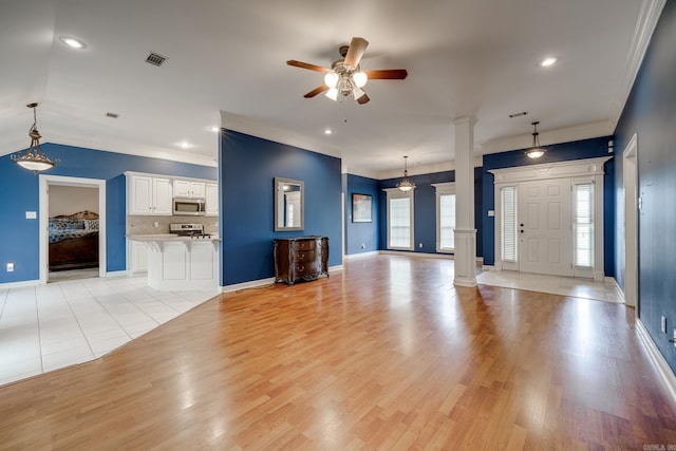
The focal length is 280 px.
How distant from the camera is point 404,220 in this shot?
9.82 m

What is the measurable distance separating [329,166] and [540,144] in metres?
4.51

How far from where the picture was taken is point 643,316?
109 inches

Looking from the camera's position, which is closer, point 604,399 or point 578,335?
point 604,399

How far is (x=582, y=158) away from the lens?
549 cm

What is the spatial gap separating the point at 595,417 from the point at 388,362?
1277 mm

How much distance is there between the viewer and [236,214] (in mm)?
4836

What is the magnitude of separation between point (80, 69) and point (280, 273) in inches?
151

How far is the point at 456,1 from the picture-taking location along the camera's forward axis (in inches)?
90.3

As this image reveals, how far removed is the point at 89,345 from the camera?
106 inches

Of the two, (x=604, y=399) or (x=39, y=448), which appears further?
(x=604, y=399)

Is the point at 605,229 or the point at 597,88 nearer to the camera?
the point at 597,88

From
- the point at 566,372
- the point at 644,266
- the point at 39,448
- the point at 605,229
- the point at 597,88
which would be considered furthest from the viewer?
the point at 605,229

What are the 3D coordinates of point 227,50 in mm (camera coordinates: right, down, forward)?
(-1150, -1826, 2951)

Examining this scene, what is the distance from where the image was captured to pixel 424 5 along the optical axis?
2.33 m

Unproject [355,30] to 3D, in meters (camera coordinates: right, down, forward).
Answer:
(0.16, -1.81, 2.62)

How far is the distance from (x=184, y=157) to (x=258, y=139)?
3127 millimetres

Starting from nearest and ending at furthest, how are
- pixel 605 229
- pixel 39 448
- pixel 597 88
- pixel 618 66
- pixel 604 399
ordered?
pixel 39 448 → pixel 604 399 → pixel 618 66 → pixel 597 88 → pixel 605 229

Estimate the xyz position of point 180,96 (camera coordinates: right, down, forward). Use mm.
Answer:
(-2220, -1812, 3984)

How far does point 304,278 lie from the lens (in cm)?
541

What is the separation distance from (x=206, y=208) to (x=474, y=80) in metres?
6.56

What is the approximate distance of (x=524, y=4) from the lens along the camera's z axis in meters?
2.33

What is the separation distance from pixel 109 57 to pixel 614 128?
7.64 m
